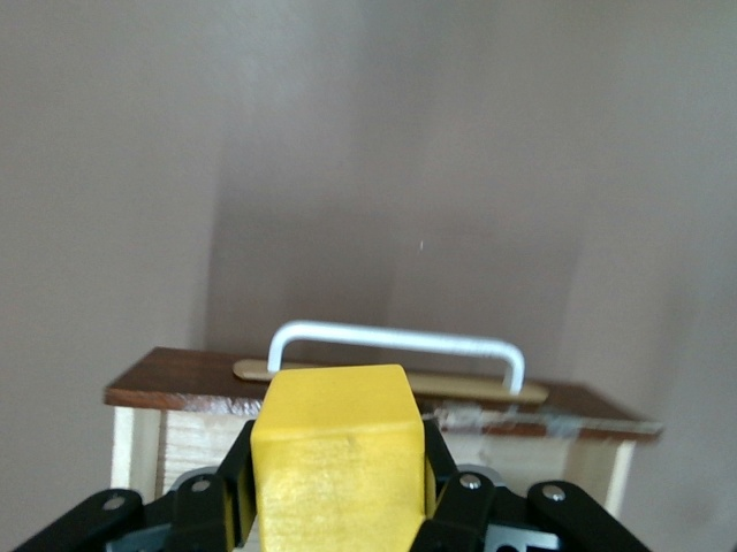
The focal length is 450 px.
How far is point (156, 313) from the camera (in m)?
0.40
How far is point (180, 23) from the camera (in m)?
0.35
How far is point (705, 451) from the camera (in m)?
0.51
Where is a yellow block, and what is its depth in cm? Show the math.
Location: (337, 460)
Endpoints: (252, 466), (424, 456)
Size in the image = √((424 - 252)² + (466 - 456)²) = 172 px
Real size ≈ 5.0 cm
Depth = focal length × real size / size in the image = 450 × 5.0 / 172 = 13.1 cm
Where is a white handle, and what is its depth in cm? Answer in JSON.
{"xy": [397, 342], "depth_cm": 27.6}
